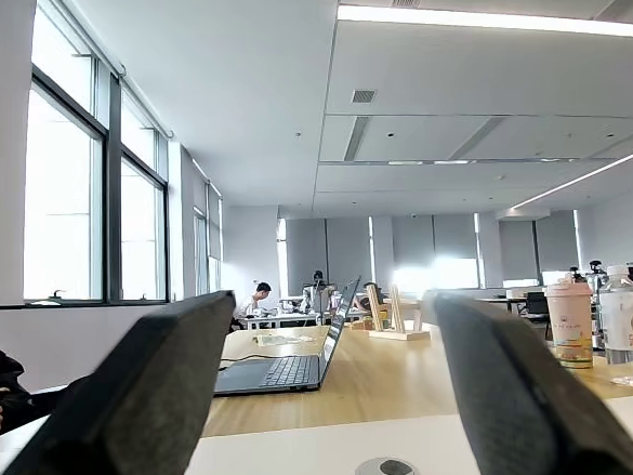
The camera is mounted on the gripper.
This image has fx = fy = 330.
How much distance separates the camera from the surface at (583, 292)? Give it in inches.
Approx. 19.4 inches
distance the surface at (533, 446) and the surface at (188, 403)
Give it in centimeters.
Approx. 6.4 centimeters
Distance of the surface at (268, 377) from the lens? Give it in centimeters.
Approx. 50.5 centimeters
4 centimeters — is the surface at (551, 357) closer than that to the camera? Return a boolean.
False
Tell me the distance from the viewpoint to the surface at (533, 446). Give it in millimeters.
Approx. 50 millimeters
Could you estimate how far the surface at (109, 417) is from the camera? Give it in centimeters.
Approx. 4.7 centimeters
